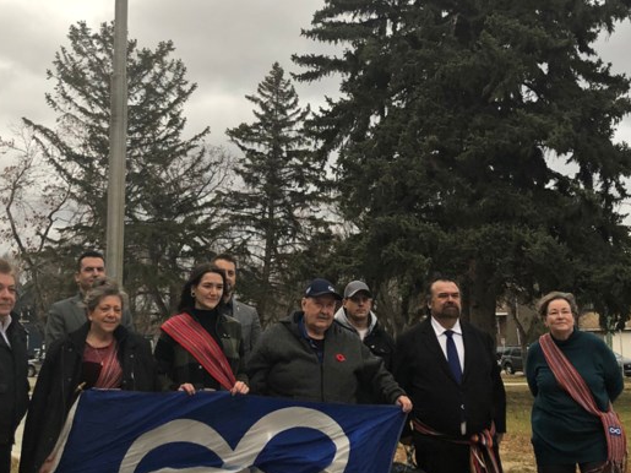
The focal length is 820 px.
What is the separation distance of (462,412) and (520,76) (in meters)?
19.8

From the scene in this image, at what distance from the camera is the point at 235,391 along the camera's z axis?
16.3 ft

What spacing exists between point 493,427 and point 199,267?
240 cm

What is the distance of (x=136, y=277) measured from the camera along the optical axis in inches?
1419

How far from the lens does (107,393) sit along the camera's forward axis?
4761 mm

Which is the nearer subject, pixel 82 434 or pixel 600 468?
pixel 82 434

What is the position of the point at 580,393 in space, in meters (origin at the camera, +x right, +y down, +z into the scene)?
(1.86, 1.11, 5.88)

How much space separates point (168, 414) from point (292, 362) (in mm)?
910

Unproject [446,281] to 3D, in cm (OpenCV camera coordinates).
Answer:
(95, 33, 605)

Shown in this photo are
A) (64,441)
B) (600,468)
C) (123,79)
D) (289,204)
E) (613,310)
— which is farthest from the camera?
(289,204)

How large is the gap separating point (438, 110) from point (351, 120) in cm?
379

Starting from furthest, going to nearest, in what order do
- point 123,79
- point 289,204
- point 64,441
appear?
point 289,204 > point 123,79 > point 64,441

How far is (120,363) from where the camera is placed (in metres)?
4.93

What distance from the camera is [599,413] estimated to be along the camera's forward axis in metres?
5.84

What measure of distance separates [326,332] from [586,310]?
22037mm

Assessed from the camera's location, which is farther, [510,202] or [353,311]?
[510,202]

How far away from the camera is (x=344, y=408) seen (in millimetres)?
5235

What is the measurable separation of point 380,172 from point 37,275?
17.5 metres

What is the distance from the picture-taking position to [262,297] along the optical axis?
39.1m

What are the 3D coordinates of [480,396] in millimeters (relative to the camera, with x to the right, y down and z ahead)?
(1153, 1118, 5794)

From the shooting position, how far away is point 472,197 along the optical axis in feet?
80.5

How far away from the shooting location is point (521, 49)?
24.4m

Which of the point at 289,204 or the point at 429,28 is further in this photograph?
the point at 289,204
